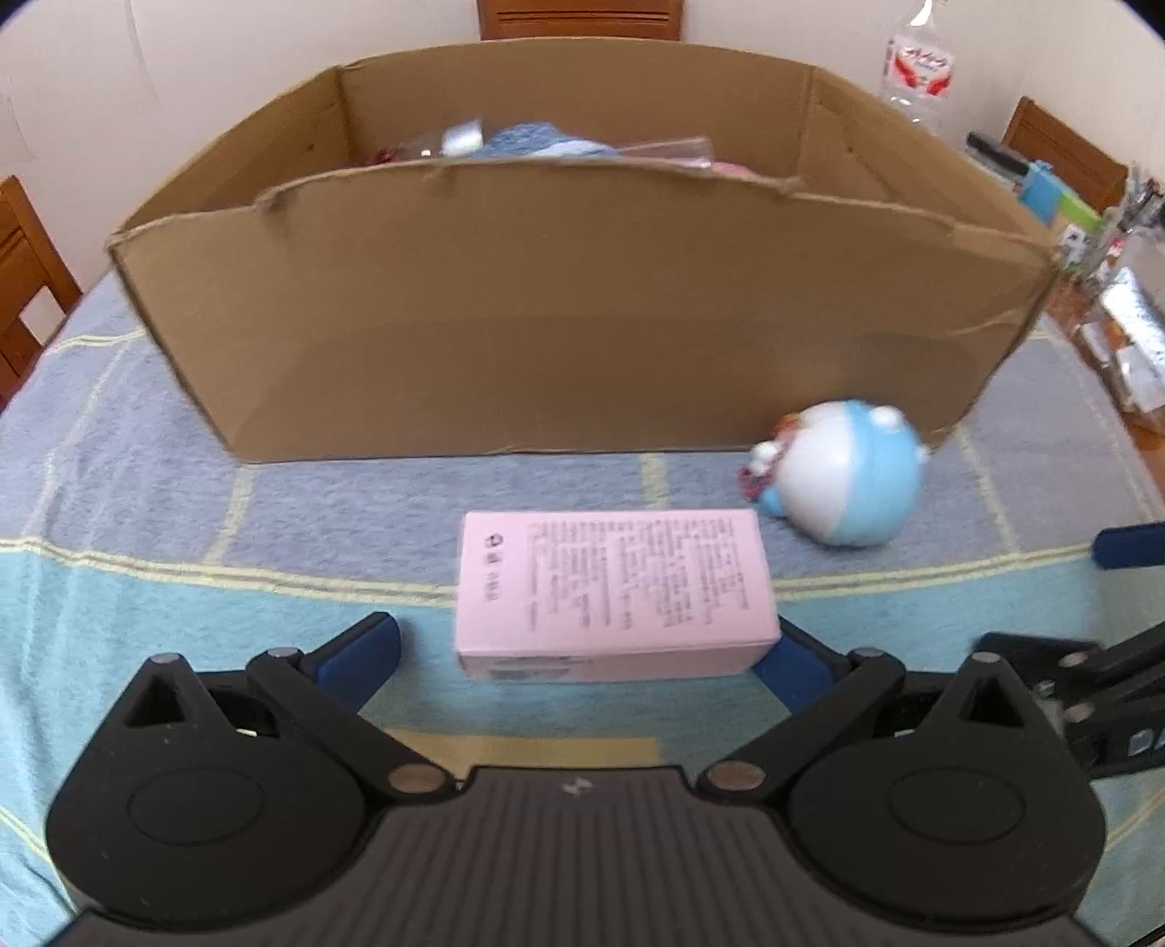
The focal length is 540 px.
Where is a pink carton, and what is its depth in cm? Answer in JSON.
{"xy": [616, 591], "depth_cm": 12.2}
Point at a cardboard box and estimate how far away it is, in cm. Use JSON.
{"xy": [569, 321], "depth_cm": 12.6}
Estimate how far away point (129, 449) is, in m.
0.175
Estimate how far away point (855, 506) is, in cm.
13.1
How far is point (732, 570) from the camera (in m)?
0.124
